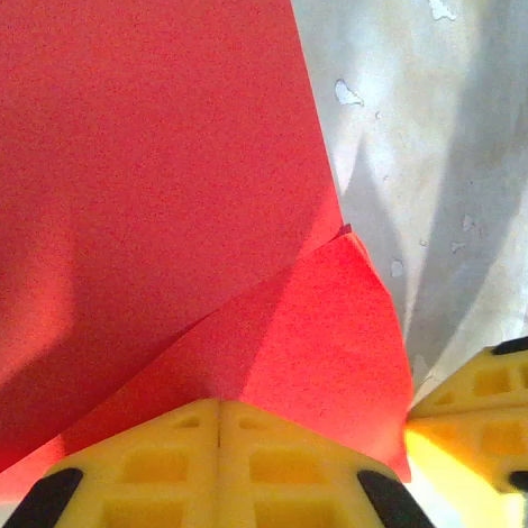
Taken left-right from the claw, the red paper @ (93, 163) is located two centimetres to the left.
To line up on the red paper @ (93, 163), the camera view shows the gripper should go up.
